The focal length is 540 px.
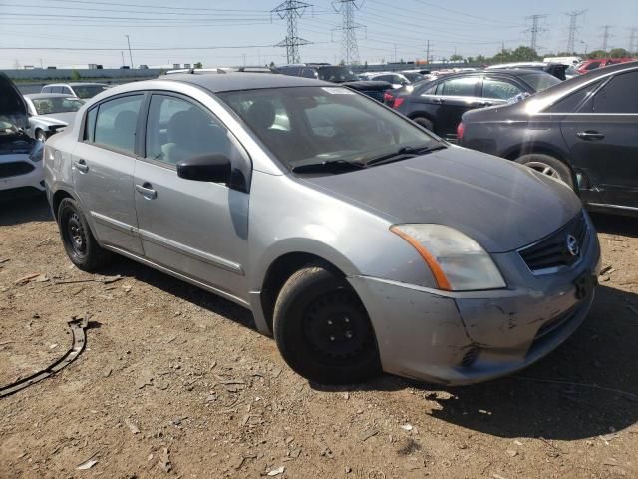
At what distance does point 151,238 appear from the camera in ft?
12.3

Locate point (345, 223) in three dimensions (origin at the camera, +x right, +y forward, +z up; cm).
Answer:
(13, 263, 8)

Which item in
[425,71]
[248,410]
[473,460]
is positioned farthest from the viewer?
[425,71]

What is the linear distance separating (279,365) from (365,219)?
110 cm

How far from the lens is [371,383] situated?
2.93m

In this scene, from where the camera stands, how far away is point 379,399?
2.79m

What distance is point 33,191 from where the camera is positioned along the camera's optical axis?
754 cm

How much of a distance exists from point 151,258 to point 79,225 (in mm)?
1225

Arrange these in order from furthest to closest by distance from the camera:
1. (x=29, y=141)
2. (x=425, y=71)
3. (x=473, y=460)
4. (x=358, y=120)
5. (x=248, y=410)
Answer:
(x=425, y=71) → (x=29, y=141) → (x=358, y=120) → (x=248, y=410) → (x=473, y=460)

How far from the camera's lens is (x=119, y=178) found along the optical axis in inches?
154

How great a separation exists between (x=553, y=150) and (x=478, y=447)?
3.58 meters

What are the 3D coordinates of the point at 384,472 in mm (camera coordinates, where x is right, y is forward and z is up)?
(279, 2303, -994)

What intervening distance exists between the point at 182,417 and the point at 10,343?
1.64 metres

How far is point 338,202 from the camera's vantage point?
107 inches

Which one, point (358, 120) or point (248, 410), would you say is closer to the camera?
point (248, 410)

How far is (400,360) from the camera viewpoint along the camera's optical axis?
2.56m

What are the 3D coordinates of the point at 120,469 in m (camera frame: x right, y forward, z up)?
(-0.89, 2.41, -1.03)

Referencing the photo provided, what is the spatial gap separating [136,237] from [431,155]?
216cm

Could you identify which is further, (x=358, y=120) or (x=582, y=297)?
(x=358, y=120)

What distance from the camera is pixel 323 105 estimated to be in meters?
3.76

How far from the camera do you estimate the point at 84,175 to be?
4285 millimetres

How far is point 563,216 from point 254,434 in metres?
1.96

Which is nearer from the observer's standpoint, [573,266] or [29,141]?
[573,266]
